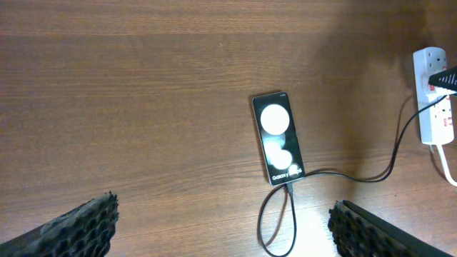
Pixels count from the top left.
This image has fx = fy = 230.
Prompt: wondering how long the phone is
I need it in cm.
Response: 16.6 cm.

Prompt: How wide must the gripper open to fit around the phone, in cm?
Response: 7.0 cm.

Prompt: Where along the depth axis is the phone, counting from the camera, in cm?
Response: 42.8 cm.

